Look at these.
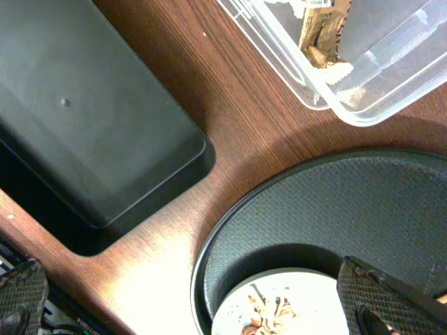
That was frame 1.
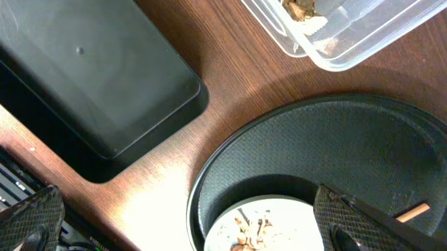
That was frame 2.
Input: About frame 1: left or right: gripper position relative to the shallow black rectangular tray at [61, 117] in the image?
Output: Right
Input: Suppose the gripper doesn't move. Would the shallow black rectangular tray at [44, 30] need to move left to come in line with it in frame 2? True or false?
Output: False
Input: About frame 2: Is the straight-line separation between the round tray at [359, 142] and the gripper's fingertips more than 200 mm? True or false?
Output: True
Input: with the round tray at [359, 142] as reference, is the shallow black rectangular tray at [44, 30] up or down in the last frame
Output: Up
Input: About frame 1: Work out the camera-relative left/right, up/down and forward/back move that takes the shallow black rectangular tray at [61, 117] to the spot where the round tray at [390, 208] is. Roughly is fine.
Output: Right 342 mm, down 93 mm and forward 17 mm
